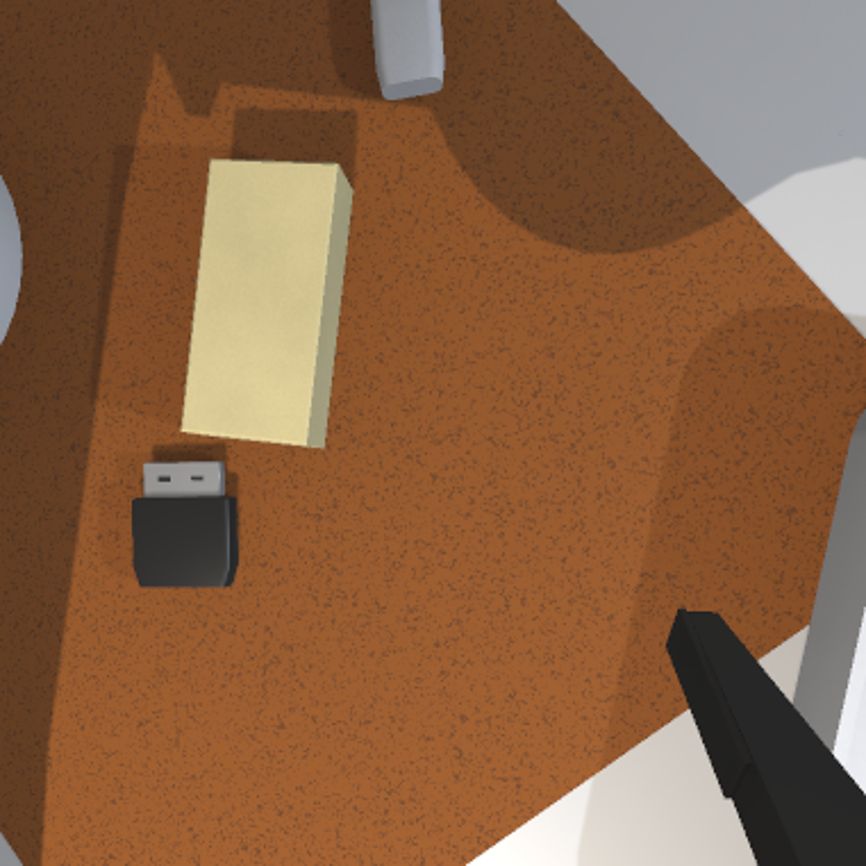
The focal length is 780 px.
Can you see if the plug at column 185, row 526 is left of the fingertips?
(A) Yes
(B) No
A

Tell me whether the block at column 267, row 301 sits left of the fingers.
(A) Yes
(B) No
A

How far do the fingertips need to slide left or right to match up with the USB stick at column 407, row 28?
right: 0.8 inches

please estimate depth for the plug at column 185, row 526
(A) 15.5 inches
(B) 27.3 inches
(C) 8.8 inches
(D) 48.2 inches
C

